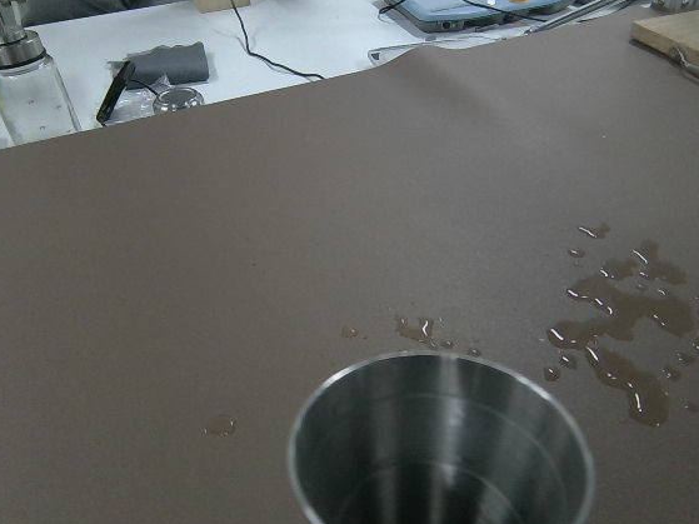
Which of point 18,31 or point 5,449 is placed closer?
point 5,449

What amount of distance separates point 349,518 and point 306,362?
113 millimetres

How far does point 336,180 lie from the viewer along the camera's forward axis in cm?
42.3

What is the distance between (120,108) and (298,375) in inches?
22.82

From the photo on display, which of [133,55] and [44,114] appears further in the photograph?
[133,55]

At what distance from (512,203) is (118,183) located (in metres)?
0.283

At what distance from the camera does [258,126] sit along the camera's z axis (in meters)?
0.489

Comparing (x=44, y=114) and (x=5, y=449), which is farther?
(x=44, y=114)

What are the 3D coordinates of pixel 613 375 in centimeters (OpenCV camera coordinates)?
(12.9, 5.6, 28.0)

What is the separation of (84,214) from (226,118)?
0.155 metres

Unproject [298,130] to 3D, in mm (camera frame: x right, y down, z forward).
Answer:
(-42, -108, 481)

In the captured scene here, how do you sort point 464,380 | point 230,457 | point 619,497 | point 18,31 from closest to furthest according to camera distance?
1. point 464,380
2. point 619,497
3. point 230,457
4. point 18,31

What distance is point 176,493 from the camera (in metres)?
0.247

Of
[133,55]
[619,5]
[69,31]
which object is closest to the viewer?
[133,55]

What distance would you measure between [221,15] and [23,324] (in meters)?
0.849

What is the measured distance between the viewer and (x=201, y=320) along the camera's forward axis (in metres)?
0.322

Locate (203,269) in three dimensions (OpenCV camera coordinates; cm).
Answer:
(-8.8, 0.5, 35.5)

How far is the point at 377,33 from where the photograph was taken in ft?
3.060

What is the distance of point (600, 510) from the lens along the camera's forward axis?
0.232 m

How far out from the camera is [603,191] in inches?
15.67

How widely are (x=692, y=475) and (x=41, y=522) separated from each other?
0.270m

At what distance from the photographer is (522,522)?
176mm

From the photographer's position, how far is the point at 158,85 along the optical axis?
778 mm
